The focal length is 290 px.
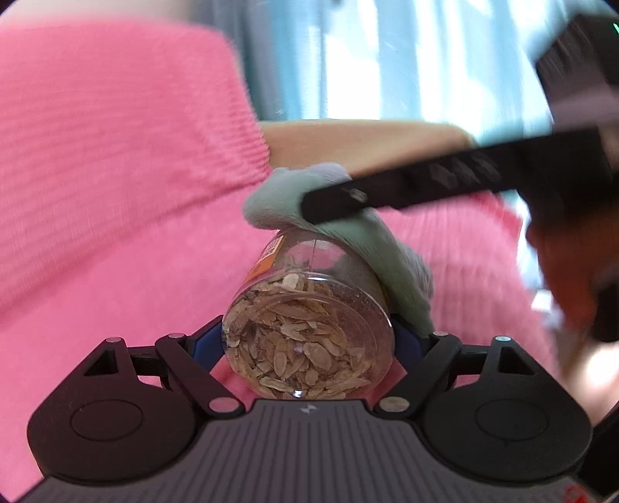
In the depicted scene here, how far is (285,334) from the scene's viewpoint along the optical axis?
0.112 metres

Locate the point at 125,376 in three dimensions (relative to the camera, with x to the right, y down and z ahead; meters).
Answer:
(-0.053, 0.035, 0.065)

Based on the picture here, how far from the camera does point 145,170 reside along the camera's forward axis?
415 mm

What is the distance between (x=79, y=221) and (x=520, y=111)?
3.284 feet

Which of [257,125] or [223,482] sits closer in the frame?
[223,482]

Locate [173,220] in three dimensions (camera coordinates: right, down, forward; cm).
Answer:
(-23.5, -5.6, 45.4)

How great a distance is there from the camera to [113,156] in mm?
355

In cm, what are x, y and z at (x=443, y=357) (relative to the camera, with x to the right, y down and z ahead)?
(4.2, 3.3, 7.9)

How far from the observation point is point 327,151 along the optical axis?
2.259ft

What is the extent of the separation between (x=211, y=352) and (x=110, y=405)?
0.203 ft

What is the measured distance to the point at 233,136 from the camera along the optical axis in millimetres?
633

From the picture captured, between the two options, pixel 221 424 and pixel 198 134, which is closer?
pixel 221 424

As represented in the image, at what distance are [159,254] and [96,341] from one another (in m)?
0.167

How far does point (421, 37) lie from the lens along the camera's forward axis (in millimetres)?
581

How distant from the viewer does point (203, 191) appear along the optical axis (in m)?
0.549

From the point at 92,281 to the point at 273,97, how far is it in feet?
2.351

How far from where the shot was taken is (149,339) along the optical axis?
19.6 cm

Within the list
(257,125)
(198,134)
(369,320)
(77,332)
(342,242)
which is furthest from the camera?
(257,125)

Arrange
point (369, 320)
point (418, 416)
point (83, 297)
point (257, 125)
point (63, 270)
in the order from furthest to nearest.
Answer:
point (257, 125) > point (63, 270) > point (83, 297) > point (369, 320) > point (418, 416)

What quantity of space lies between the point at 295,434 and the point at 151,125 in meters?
0.530

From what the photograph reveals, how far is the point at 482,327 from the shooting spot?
198 millimetres

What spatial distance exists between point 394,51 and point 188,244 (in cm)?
71.8
